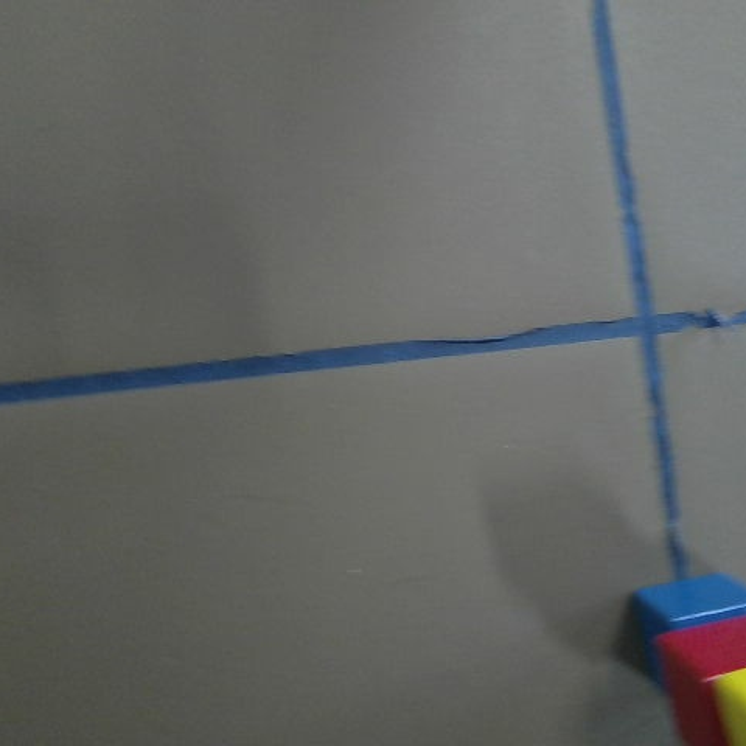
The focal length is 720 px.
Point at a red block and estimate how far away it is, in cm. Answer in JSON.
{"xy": [701, 653], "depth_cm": 30.1}
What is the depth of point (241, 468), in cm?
35.4
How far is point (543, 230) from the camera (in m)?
0.37
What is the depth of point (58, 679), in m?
0.34
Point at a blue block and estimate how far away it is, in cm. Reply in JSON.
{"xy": [695, 602], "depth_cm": 34.0}
